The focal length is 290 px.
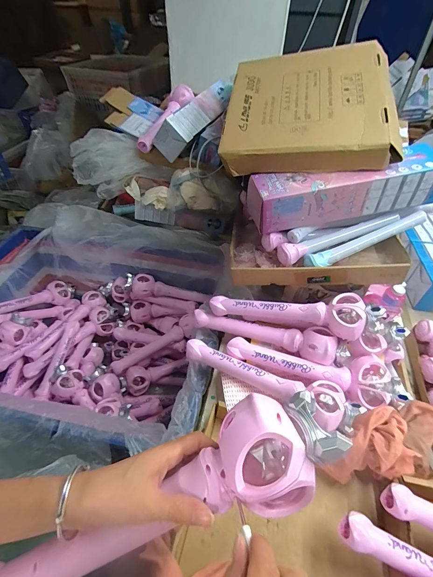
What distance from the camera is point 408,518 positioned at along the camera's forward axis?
1.479ft

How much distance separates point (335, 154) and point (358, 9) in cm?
153.0

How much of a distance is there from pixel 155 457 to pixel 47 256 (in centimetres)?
107.1

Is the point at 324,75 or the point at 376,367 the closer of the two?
the point at 376,367

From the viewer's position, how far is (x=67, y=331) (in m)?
0.982

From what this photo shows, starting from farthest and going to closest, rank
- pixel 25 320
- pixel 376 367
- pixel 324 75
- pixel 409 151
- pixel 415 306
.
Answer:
pixel 25 320 → pixel 415 306 → pixel 324 75 → pixel 409 151 → pixel 376 367

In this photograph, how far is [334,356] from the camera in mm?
621

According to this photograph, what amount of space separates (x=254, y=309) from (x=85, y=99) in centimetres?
236.6

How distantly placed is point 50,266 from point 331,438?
118.7cm

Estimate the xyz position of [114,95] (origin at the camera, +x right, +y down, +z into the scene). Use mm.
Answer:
(-357, -677, 1010)

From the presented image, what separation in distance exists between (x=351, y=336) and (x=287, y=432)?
0.419 m

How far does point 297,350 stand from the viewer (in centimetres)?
64.4

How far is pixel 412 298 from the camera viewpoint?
84.6 centimetres

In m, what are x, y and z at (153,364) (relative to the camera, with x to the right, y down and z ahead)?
(-0.230, 0.278, 1.051)

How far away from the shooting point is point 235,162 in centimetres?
66.1

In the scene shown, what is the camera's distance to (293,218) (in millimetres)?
658

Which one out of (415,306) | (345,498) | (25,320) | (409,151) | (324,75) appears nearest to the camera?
(345,498)

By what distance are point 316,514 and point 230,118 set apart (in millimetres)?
869

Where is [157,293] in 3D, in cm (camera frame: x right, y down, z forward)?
(-21.2, 1.8, 103.5)

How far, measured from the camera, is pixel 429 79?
155.4 cm

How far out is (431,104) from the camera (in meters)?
1.554

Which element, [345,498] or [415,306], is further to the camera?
[415,306]

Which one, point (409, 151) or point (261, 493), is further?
point (409, 151)
